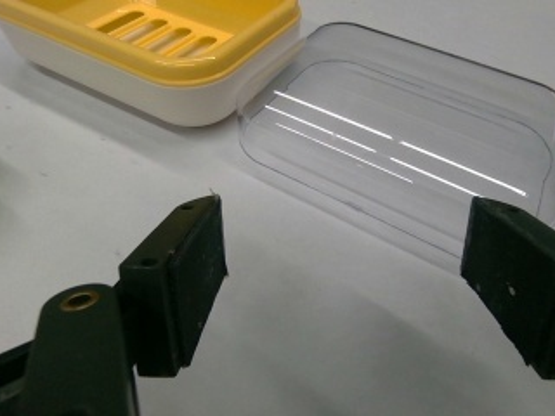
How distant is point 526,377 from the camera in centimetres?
10.5

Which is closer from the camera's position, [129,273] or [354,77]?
[129,273]

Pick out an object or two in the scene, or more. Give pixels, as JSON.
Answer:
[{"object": "yellow soap dish", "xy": [153, 52]}, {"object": "clear plastic lid", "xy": [413, 148]}]

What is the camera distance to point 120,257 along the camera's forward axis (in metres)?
0.134

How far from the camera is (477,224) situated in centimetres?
8.7

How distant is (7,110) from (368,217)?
0.562 feet

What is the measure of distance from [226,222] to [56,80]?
129mm

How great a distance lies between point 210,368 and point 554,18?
0.315 metres

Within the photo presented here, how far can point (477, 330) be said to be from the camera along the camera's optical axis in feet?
0.375

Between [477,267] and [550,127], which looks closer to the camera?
[477,267]

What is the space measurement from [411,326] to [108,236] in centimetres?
10.8

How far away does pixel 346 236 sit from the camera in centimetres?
13.7

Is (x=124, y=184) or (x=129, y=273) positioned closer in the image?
(x=129, y=273)

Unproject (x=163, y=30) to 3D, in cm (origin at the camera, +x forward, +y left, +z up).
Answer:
(21.4, 6.2, 9.8)

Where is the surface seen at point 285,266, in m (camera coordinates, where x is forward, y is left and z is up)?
(0.130, -0.003, -0.020)

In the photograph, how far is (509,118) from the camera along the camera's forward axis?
0.587 ft

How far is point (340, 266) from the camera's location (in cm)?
13.0

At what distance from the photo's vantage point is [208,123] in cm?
16.6
